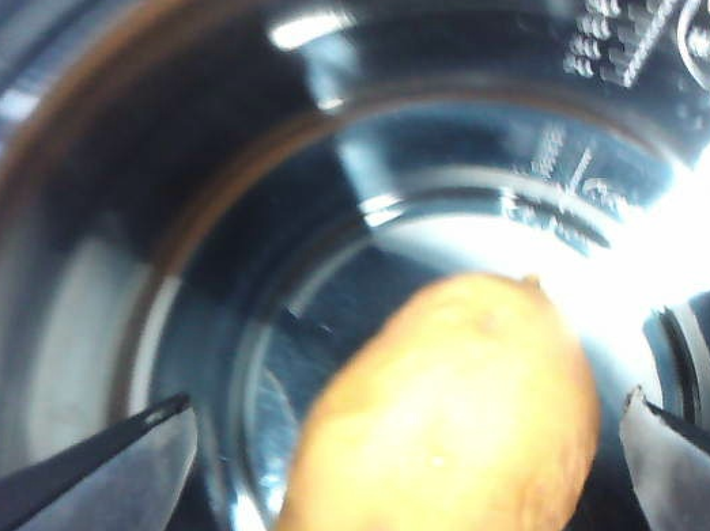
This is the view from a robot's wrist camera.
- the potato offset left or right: Right: 0.005 metres
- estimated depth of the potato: 0.115 metres
